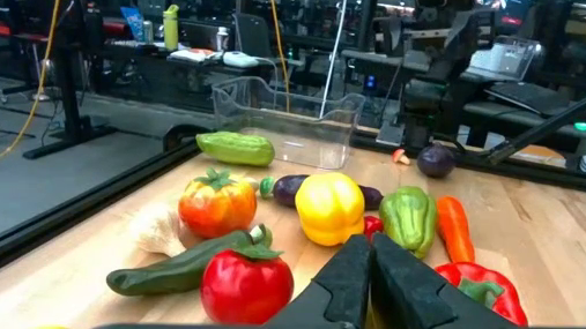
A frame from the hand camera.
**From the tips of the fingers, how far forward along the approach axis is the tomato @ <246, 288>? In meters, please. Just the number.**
0.138

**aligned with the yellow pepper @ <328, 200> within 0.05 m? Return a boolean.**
false

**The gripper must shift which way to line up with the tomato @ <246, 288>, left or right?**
left

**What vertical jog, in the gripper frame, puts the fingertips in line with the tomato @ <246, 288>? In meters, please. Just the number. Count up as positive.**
-0.113

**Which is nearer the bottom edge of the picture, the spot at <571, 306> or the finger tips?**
the spot at <571, 306>

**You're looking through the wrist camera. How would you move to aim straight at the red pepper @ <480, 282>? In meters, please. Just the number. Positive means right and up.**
(+0.096, -0.109)

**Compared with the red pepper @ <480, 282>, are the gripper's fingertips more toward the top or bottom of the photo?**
top

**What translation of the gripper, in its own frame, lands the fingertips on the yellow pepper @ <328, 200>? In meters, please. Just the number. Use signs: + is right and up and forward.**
(-0.019, -0.101, +0.279)

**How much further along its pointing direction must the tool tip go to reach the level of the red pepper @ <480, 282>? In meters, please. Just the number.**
0.140

